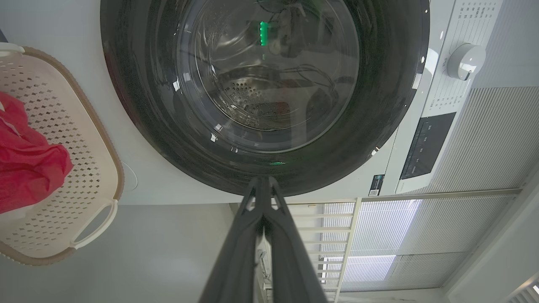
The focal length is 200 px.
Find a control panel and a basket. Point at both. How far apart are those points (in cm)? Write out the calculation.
Control panel: at (425, 145), depth ~ 42.6 cm
Basket: at (105, 160), depth ~ 42.1 cm
Gap in the image plane ~ 68.0 cm
Depth gap = 42.6 - 42.1 = 0.5 cm
Distance = sqrt(gap in the image plane**2 + depth gap**2) = sqrt(68.0**2 + 0.5**2) = 68.0 cm
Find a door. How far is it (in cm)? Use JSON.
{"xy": [370, 104], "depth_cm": 34.7}
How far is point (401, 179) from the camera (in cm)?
47.4
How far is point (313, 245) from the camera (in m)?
1.934
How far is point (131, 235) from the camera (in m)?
0.660
